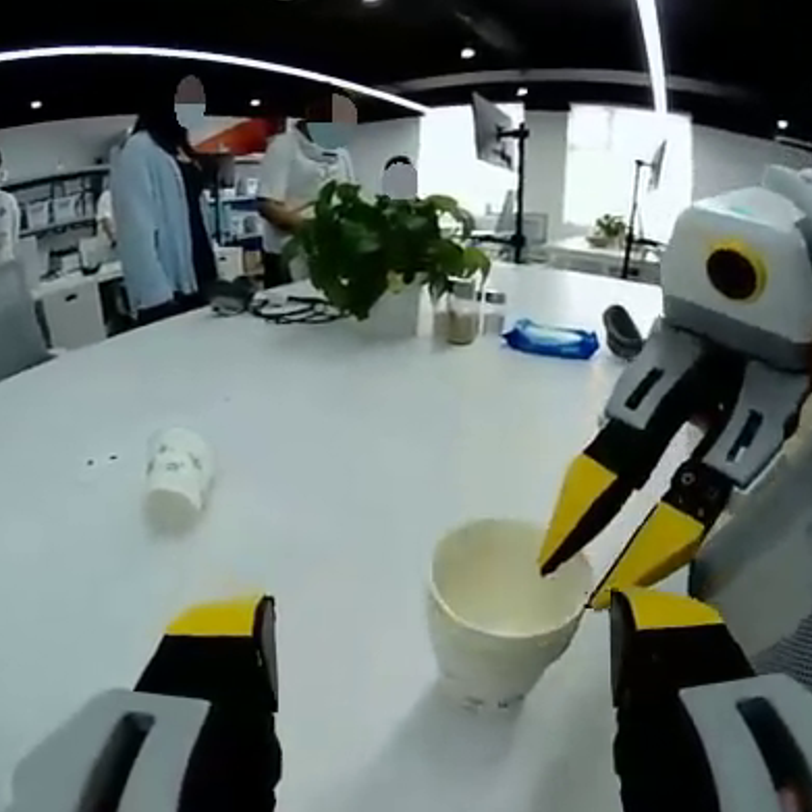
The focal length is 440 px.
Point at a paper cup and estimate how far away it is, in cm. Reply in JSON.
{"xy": [495, 574], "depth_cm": 21.1}
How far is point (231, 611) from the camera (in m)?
0.091
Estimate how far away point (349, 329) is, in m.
0.918
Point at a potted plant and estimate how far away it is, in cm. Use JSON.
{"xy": [379, 248], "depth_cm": 71.2}
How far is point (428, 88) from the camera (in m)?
4.930
